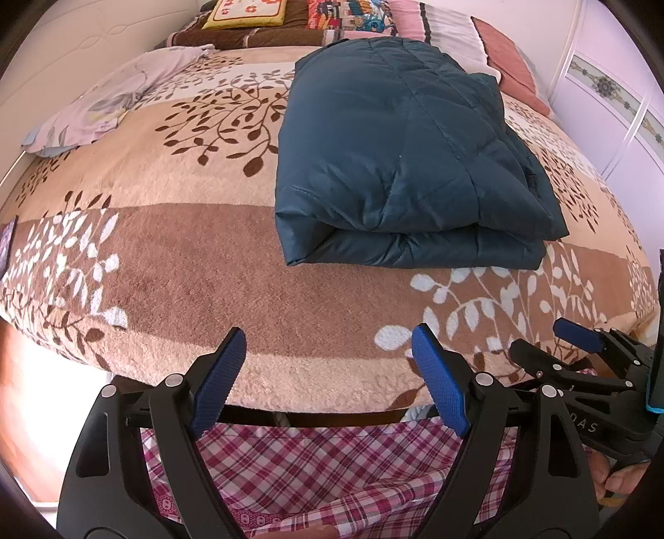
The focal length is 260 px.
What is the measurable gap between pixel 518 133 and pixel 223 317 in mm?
713

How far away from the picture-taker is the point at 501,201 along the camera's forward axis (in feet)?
0.45

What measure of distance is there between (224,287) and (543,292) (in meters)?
0.34

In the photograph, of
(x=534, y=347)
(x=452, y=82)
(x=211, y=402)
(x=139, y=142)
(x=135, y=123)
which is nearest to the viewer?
(x=211, y=402)

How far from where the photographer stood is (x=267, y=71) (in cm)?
46.1

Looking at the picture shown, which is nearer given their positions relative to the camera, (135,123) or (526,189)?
(526,189)

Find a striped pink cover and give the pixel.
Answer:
[448, 29]

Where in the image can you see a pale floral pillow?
(108, 99)

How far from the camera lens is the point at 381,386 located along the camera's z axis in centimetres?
17.0

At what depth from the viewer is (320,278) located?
0.667 ft

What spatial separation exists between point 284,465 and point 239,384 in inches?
2.83

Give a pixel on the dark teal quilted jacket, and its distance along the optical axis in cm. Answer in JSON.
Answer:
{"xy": [407, 157], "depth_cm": 13.7}

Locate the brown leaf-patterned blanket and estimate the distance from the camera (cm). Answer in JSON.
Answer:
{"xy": [186, 270], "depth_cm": 19.3}

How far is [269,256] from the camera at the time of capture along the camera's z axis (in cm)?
20.7

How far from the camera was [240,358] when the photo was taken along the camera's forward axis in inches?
4.08

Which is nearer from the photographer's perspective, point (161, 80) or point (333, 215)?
point (333, 215)

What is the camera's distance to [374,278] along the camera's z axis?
20.9 centimetres

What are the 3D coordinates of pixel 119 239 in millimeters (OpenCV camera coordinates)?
(-218, -27, 197)

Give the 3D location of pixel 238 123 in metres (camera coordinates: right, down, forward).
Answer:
(-0.130, -0.206, 0.310)

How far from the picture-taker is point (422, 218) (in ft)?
0.49

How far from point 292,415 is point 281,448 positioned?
3.0 centimetres
